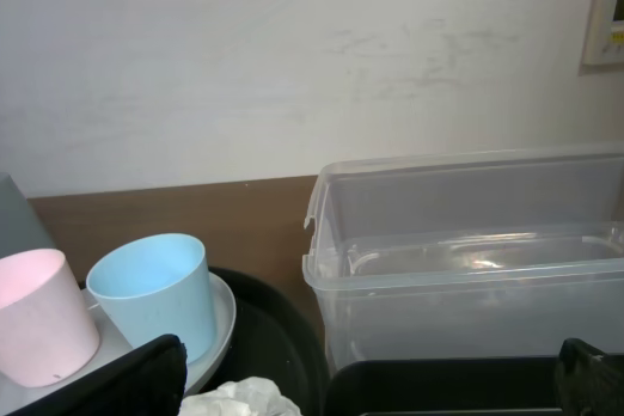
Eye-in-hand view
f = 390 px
Scanning the camera image from right to left, does the pink cup at 43,334 show up later than the gripper? Yes.
Starting at the pink cup at 43,334 in the picture, which horizontal direction leads toward the blue cup at 150,279, right or left? Right.
